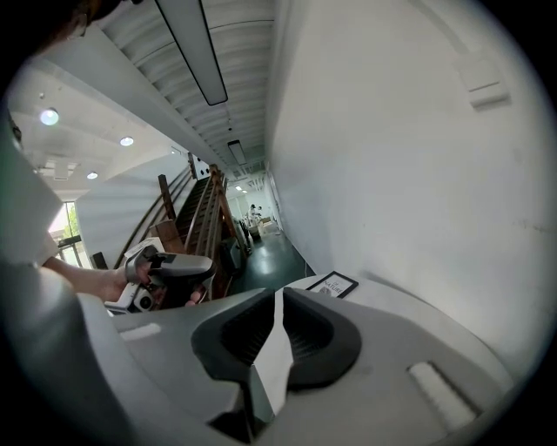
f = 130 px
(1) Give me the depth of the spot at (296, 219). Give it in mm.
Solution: Approximately 2045 mm.
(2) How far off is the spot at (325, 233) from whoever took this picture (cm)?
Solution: Approximately 106.2 cm.
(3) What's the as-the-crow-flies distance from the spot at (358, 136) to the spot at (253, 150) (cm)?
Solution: Approximately 333.0 cm.
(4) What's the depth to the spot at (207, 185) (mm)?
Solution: Approximately 2135 mm.
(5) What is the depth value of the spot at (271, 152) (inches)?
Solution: Approximately 88.8 in.
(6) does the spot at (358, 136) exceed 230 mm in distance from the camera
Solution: Yes.
